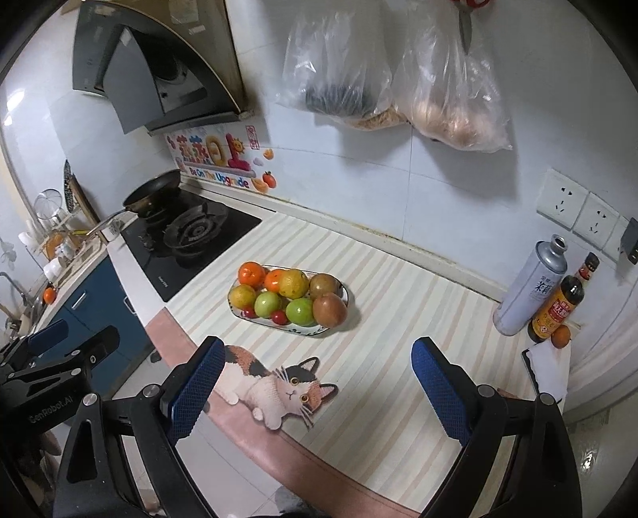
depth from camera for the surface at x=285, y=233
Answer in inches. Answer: 28.2 in
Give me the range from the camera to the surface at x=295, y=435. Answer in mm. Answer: 355 mm
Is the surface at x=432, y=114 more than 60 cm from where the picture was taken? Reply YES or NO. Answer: NO
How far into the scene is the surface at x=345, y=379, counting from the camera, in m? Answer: 0.418 m
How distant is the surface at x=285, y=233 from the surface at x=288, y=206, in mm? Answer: 95 mm
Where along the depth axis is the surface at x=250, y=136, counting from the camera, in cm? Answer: 63.9 cm
